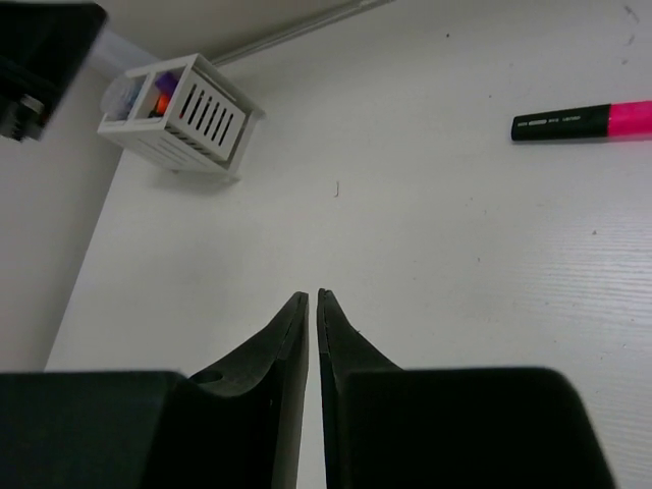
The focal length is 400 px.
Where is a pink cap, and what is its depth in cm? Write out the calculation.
Location: (630, 119)
Edges: (629, 103), (631, 134)
Size in pixels = √((631 − 629)² + (134 − 103)²) = 31 px
Physical size ≈ 2.4 cm
Depth = focal length × physical size / size in pixels = 400 × 2.4 / 31 = 31.0 cm
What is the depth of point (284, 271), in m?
0.47
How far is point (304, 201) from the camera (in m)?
0.49
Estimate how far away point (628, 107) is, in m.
0.30
